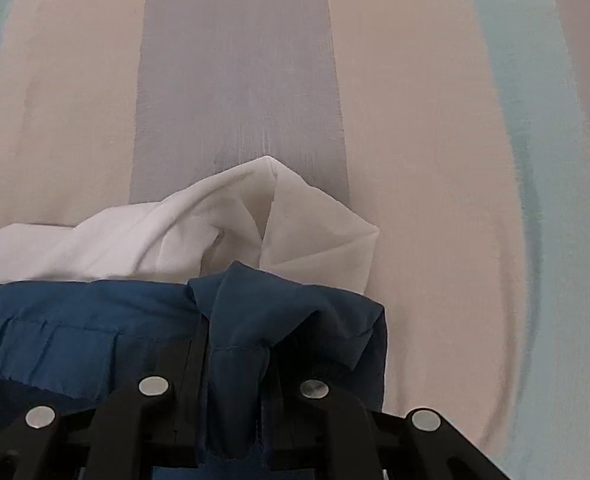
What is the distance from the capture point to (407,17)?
25.6cm

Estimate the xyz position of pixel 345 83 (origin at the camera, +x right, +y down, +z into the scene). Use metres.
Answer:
(0.038, -0.109, 0.242)

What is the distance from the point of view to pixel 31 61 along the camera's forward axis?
21.2 centimetres

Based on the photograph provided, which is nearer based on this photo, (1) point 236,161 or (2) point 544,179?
(1) point 236,161

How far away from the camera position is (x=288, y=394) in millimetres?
79

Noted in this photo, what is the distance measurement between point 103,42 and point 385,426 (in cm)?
29.3

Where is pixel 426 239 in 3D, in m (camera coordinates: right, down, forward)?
(0.086, 0.000, 0.229)

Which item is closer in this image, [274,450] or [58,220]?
[274,450]

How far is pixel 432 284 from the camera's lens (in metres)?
0.22

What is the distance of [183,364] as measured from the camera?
83mm

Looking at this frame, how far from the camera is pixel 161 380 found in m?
0.07

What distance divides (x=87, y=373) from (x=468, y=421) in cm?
23.2

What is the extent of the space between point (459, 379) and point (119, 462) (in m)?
0.22

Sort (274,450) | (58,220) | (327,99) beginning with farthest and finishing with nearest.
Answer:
1. (327,99)
2. (58,220)
3. (274,450)

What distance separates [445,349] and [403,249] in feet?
0.23

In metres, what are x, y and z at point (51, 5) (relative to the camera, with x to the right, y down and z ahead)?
(-0.207, -0.212, 0.221)

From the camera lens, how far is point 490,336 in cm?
22.3

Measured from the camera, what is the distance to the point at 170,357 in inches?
3.37

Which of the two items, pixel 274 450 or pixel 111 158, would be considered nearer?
pixel 274 450

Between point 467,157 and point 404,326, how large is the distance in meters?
0.13

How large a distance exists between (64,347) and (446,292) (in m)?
0.21

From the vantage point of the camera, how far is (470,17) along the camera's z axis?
264 mm

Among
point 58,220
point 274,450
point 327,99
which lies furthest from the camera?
point 327,99
